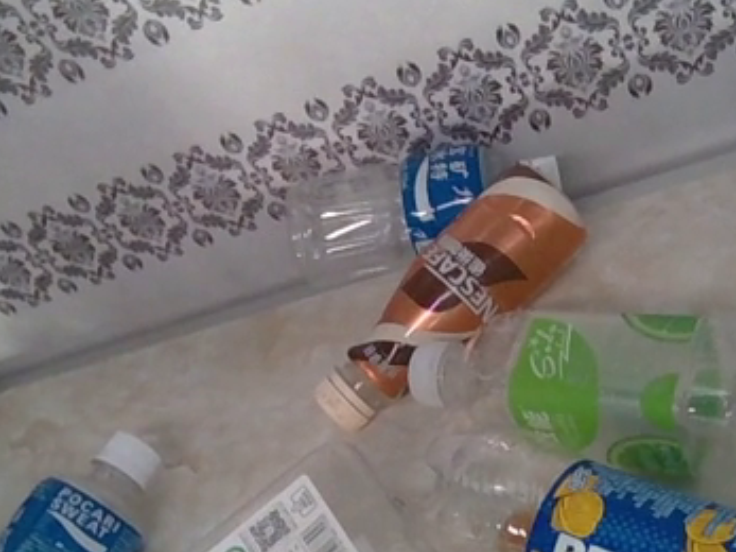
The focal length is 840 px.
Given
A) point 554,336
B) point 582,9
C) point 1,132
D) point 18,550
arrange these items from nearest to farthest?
point 554,336, point 18,550, point 582,9, point 1,132

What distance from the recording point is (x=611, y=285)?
1.437ft

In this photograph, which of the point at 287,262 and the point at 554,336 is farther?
the point at 287,262

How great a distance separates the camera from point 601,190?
526 mm

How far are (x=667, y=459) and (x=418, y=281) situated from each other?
0.157 meters

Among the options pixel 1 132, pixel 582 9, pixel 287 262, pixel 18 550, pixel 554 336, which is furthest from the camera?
pixel 287 262

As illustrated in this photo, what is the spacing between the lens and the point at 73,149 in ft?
1.781

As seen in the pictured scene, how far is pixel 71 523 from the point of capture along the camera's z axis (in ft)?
1.367

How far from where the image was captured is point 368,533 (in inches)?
13.11

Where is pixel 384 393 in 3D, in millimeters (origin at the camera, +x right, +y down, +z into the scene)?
(9, 62, 432)

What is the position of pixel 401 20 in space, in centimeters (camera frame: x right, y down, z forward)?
(1.9, -13.7, 46.8)

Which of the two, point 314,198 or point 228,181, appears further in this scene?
point 228,181

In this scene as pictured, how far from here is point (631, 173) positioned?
51.3 centimetres

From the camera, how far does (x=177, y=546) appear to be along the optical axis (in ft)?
1.475

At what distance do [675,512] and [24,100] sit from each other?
1.436 ft

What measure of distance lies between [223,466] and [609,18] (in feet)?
1.070

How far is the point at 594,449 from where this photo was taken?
13.19 inches

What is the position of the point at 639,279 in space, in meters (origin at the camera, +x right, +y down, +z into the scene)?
(0.142, 0.002, 0.432)

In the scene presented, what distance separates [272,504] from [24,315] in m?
0.364

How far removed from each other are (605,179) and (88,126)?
0.319 metres

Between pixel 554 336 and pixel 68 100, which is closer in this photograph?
pixel 554 336

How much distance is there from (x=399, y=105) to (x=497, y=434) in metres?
0.230

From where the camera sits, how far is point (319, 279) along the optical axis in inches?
20.35
